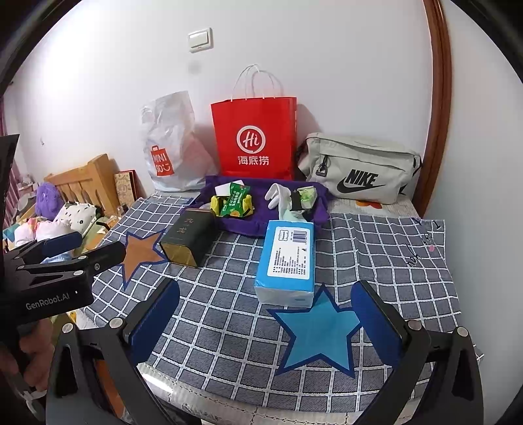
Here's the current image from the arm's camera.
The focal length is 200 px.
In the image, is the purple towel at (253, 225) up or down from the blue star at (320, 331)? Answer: up
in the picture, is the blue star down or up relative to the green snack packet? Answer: down
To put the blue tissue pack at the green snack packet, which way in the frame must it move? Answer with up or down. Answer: up
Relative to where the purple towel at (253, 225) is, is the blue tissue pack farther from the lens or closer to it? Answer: closer
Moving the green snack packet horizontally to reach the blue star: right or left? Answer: right
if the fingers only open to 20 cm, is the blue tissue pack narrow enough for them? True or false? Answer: true
